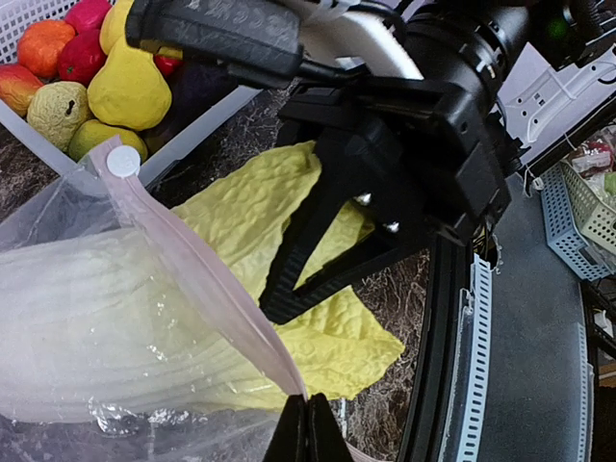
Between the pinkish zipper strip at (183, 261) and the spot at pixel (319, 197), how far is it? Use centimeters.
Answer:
5 centimeters
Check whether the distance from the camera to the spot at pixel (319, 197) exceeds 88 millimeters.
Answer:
Yes
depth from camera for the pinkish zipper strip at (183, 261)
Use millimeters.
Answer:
102 millimeters
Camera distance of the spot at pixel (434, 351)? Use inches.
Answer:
14 inches
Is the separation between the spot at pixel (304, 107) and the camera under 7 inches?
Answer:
Yes
